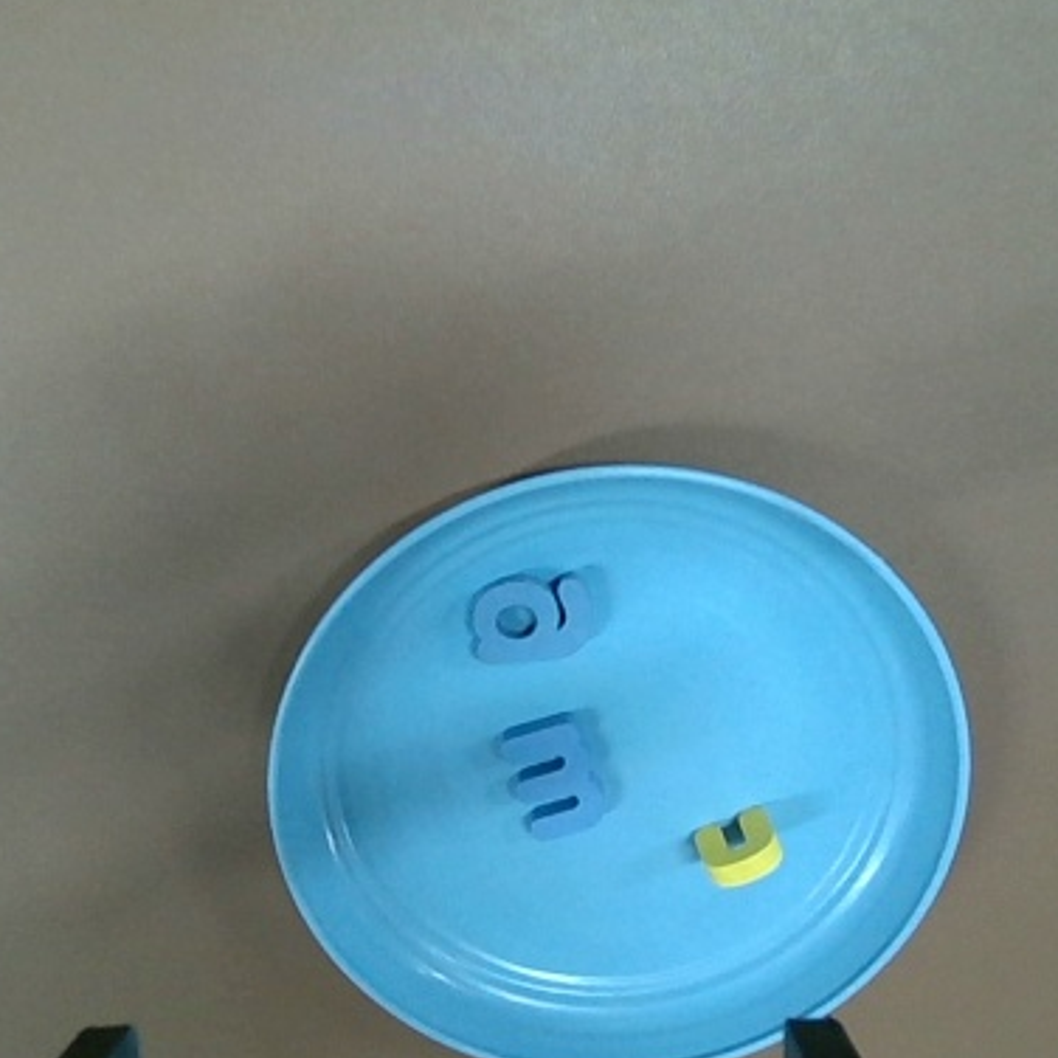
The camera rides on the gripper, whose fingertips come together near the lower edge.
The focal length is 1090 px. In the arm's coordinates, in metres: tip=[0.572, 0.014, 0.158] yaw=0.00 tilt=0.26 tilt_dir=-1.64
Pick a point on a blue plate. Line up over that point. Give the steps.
Blue plate: pixel (597, 662)
Going straight down, the gripper lands at: (502, 653)
Error right in the picture ≈ 0.027 m
Error up in the picture ≈ -0.006 m
Picture right, in the arm's axes = (cos(yaw), sin(yaw)) = (cos(0.00), sin(0.00)) = (1.000, 0.000)
Picture up, in the arm's axes = (-sin(yaw), cos(yaw)) = (0.000, 1.000)
Move = error right × picture right + error up × picture up = 0.027 × (1.000, 0.000) + (-0.006) × (0.000, 1.000) = (0.027, -0.006) m
Target = tip + move = (0.572, 0.014) + (0.027, -0.006) = (0.599, 0.008) m
Length of the move = √(0.027² + (-0.006)²) = 0.028 m
Already lined up (within 0.02 m)? 0.028 ≥ 0.02, so no
